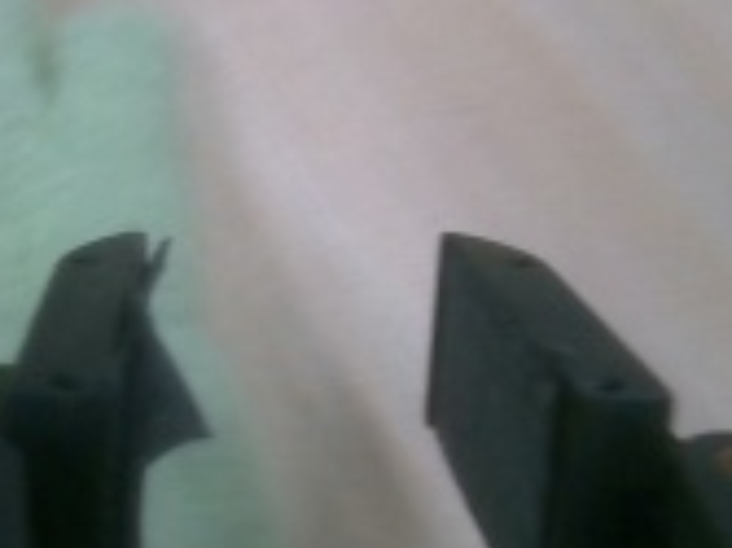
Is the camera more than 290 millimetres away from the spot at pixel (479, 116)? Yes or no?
No.
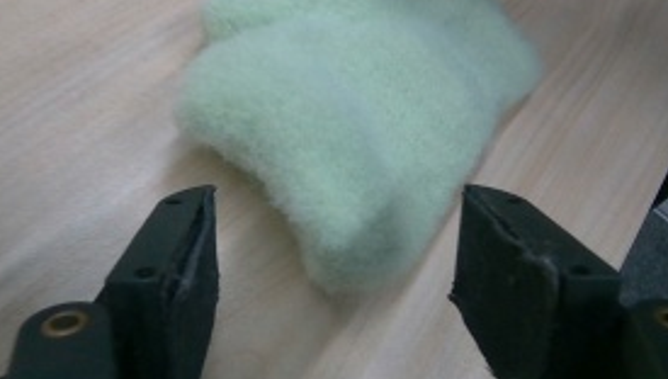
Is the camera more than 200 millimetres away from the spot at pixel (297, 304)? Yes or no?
No.
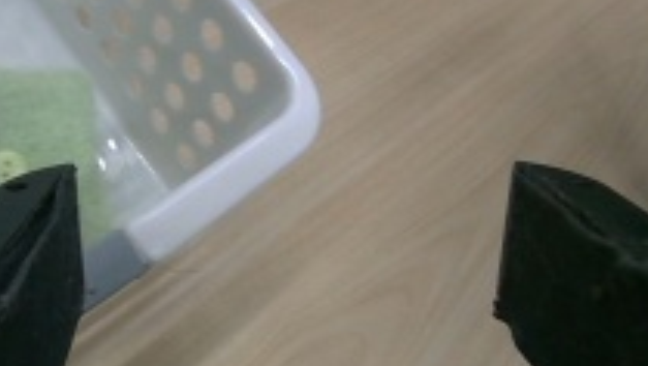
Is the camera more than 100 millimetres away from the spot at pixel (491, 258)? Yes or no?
Yes.
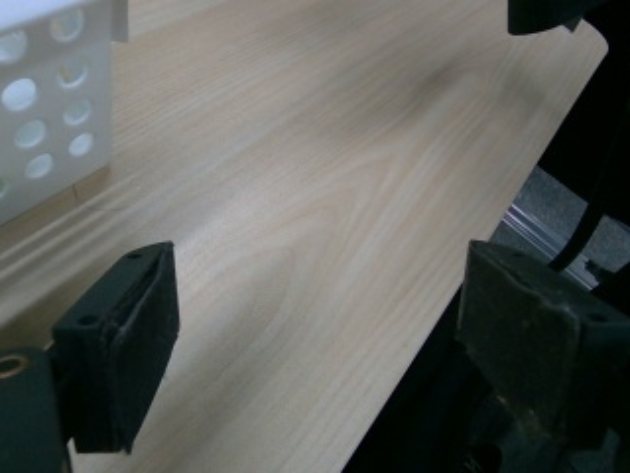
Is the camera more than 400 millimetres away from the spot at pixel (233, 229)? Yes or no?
No.
